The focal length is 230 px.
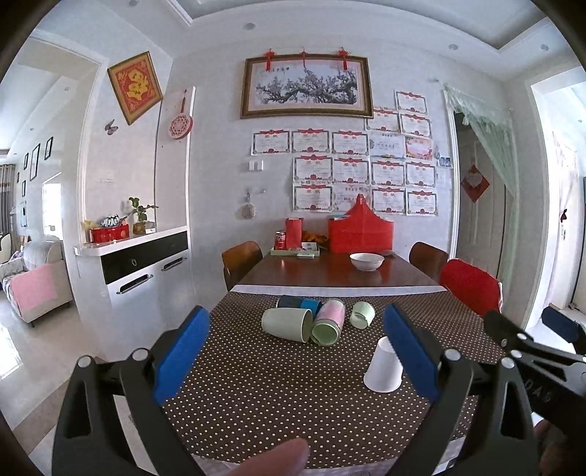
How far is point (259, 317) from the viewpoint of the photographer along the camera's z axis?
2.041 feet

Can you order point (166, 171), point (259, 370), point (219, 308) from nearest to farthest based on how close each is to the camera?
point (259, 370) → point (219, 308) → point (166, 171)

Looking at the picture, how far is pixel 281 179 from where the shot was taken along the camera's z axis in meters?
1.58

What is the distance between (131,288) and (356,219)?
143.2cm

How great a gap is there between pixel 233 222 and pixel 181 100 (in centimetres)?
121.8

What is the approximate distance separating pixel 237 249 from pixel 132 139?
1.26m

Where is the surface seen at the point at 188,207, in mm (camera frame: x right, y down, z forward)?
(-867, -311, 1682)

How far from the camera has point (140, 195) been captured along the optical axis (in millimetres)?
1471

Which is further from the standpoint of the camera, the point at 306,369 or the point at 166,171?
the point at 166,171

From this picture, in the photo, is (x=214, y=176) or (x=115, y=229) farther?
(x=214, y=176)

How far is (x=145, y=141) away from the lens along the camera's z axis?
56.21 inches

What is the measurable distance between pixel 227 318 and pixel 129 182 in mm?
1462

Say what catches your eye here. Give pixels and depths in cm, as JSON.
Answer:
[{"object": "bare wood table", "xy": [330, 272], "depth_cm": 102.8}, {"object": "white paper cup", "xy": [382, 366], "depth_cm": 32.4}, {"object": "small green cup", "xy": [362, 313], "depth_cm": 54.3}, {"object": "brown polka-dot tablecloth", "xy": [274, 395], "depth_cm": 33.4}, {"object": "pink-sided can", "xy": [330, 322], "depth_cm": 47.7}, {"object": "pale green cup", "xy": [288, 324], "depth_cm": 48.7}]

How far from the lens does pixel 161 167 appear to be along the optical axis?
1.61m

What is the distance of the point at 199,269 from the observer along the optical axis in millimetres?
1781

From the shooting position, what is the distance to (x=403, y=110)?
1.39 meters

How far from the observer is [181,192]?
163.4 centimetres

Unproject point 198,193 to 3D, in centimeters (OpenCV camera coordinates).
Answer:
(-77.2, -41.7, 165.9)
